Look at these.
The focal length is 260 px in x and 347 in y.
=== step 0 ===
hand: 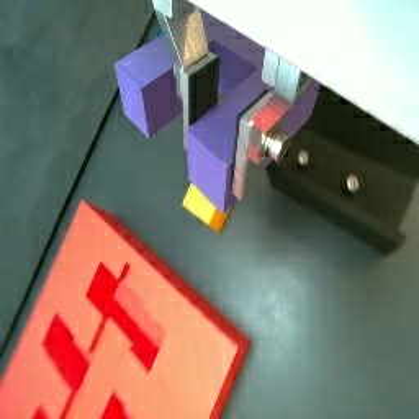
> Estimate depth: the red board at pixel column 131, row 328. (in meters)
0.294
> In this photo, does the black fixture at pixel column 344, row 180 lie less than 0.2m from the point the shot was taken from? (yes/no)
no
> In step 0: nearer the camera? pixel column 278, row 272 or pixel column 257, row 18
pixel column 257, row 18
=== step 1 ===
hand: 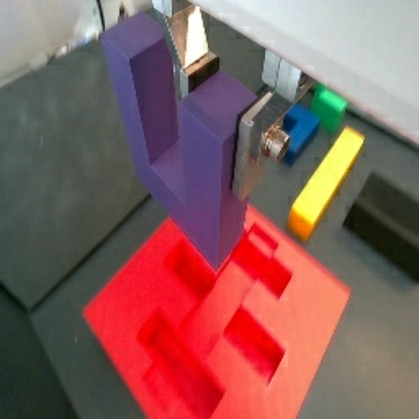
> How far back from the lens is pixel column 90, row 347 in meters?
0.334
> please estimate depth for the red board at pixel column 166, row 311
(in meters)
0.301
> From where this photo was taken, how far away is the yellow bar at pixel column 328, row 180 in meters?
0.420
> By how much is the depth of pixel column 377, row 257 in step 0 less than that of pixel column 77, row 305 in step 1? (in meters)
0.124
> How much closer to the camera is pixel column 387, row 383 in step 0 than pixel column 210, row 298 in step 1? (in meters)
0.102
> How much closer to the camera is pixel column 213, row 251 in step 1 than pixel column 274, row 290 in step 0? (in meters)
0.086
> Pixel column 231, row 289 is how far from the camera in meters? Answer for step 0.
0.282
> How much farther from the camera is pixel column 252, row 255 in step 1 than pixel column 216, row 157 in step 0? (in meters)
0.229
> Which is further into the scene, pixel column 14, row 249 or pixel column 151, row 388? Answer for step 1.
pixel column 14, row 249
